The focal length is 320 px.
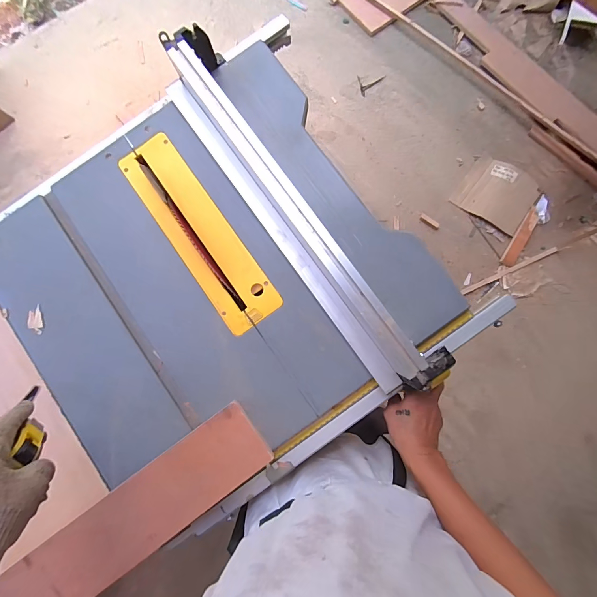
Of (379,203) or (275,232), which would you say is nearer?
(275,232)

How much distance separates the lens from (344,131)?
1280 mm

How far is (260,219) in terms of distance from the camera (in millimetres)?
489

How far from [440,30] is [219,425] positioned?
160.2 centimetres

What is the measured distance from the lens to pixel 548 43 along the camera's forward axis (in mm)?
1173

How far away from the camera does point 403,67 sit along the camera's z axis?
4.106 ft

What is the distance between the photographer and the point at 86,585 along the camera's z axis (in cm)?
44.6

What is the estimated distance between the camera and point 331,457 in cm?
52.6

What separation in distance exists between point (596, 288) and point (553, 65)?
85.1 cm

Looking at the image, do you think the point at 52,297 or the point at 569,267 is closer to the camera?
the point at 52,297

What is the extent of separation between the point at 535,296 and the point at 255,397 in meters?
1.183

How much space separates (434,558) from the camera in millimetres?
283

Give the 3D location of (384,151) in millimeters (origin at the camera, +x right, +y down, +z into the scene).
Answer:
(345, -587, 1263)

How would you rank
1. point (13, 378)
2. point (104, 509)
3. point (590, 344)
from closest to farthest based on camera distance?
point (104, 509), point (13, 378), point (590, 344)

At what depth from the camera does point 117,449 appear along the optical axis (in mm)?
495

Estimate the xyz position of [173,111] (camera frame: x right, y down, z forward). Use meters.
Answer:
(-0.202, -0.301, 0.508)

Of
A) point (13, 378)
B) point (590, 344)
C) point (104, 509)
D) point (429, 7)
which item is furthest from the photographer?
point (429, 7)

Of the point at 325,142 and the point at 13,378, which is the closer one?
the point at 13,378

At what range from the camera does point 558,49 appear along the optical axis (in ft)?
3.846

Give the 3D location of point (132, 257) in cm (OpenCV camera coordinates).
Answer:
(-26.9, -6.7, 51.2)

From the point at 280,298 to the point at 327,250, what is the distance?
12.0cm

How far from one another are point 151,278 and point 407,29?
4.663 ft

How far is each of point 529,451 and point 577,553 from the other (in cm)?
34.8
